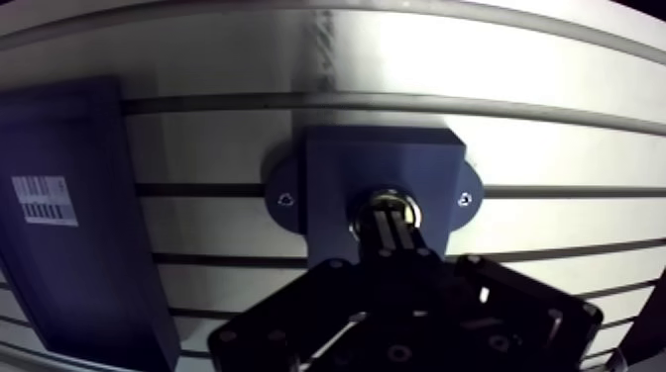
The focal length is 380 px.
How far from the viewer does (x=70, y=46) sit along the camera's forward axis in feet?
0.537

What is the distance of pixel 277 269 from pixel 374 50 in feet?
0.461

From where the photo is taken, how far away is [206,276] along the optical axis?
235mm

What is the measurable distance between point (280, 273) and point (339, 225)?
0.224 ft

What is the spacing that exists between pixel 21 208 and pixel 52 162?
0.055 meters

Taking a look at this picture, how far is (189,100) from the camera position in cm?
18.6

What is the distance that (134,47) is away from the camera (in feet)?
0.547

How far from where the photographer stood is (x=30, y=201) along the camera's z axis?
0.200 m

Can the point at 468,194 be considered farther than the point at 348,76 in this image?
Yes

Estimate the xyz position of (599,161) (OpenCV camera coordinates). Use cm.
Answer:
(18.1, -1.8, 19.6)

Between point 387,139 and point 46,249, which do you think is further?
point 46,249

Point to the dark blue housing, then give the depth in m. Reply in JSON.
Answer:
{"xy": [337, 168], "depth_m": 0.172}

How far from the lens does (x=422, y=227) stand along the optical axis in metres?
0.185

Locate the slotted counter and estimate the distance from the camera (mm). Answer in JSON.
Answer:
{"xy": [555, 119], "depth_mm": 189}

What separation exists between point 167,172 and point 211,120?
41 millimetres

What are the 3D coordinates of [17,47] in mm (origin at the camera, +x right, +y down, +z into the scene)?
(-178, -84, 161)

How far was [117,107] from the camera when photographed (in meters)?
0.173

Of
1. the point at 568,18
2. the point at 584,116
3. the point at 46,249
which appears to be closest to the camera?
the point at 568,18

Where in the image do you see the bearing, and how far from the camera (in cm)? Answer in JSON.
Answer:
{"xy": [375, 201], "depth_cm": 17.3}

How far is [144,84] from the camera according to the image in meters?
0.176

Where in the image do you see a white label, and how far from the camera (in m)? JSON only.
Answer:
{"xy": [44, 200], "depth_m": 0.200}
